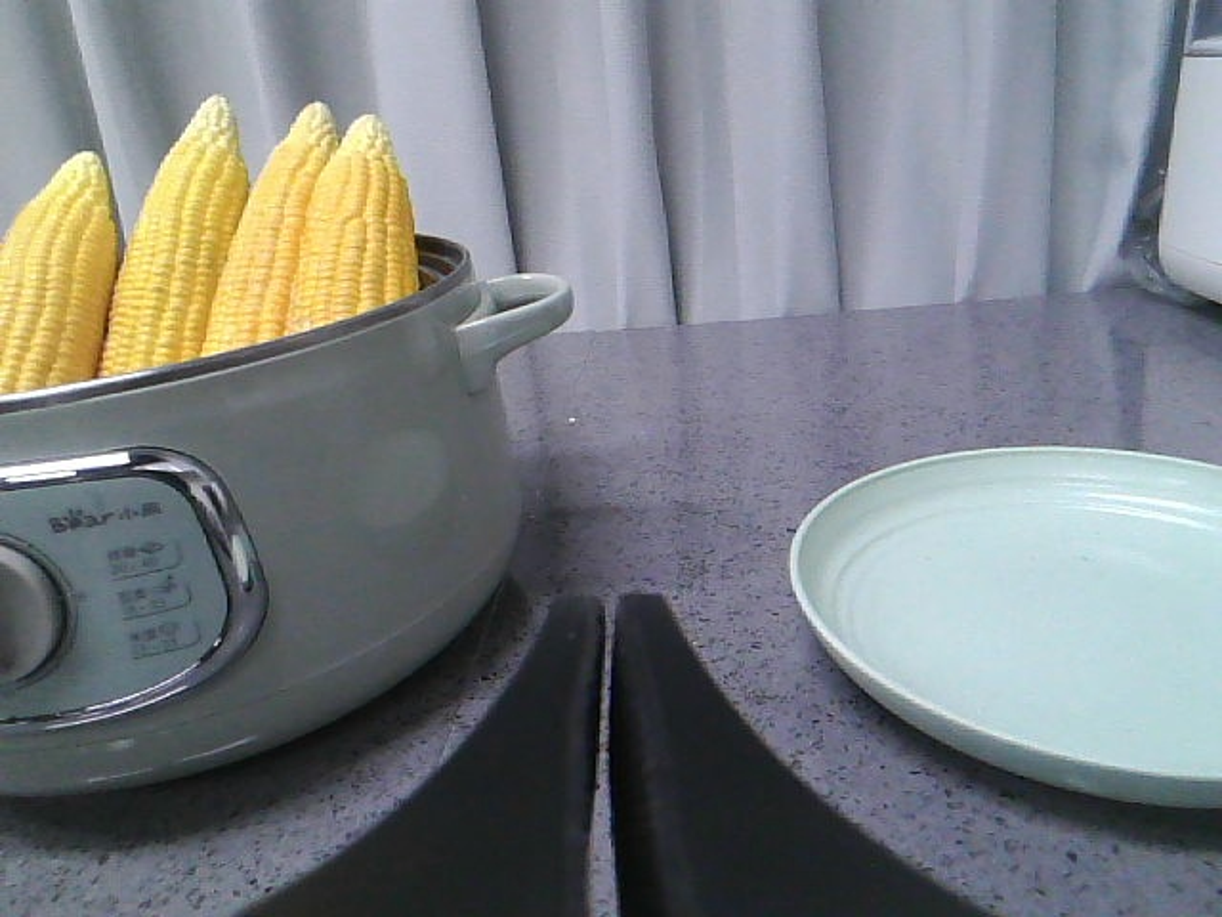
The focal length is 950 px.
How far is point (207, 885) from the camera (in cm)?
26.2
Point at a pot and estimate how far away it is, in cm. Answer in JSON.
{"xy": [365, 518], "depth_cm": 28.3}
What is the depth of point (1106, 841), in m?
0.241
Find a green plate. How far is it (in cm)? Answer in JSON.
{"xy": [1032, 612], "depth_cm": 32.7}
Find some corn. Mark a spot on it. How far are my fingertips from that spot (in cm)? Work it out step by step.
Where the fingertips would meet: at (609, 667), depth ≈ 12.0 cm
Corn: at (182, 237), depth ≈ 39.8 cm
Forward = object depth - fingertip depth = 39.8 - 12.0 = 27.8 cm
Right of the fingertips ≈ -17.8 cm
Down from the fingertips ≈ -11.1 cm
Straight-line distance = √(forward² + right² + down²) = √(27.8² + (-17.8)² + (-11.1)²) = 34.8 cm
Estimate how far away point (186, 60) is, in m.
0.733
